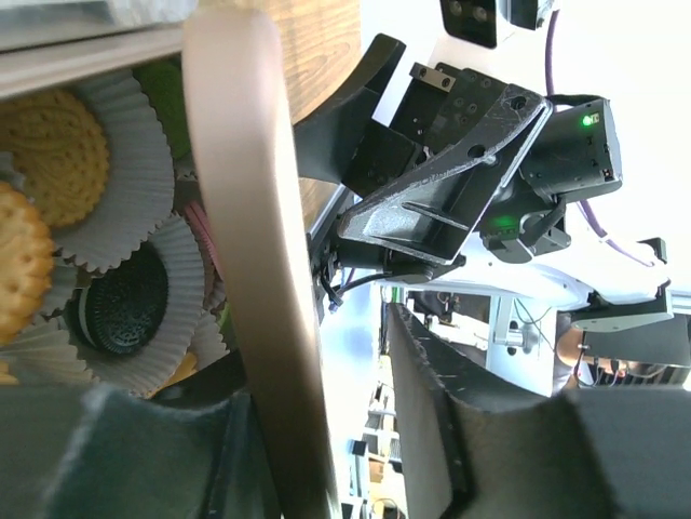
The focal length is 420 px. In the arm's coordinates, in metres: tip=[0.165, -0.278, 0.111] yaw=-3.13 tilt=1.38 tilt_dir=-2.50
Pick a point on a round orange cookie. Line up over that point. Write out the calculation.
Round orange cookie: pixel (25, 235)
Going straight down, the gripper lands at: (119, 294)
Gap right in the image ≈ -0.057 m
Gap up in the image ≈ 0.037 m
Image right, in the arm's axes = (cos(yaw), sin(yaw)) = (cos(-3.13), sin(-3.13)) = (-1.000, -0.012)
Image up, in the arm's axes = (-sin(yaw), cos(yaw)) = (0.012, -1.000)
Move = gap right × image right + gap up × image up = -0.057 × (-1.000, -0.012) + 0.037 × (0.012, -1.000) = (0.057, -0.036) m
New position = tip + move = (0.165, -0.278) + (0.057, -0.036) = (0.222, -0.314) m
Length of the move = √(0.057² + (-0.036)²) = 0.067 m
Lined up to begin with (within 0.02 m)? 0.067 ≥ 0.02, so no
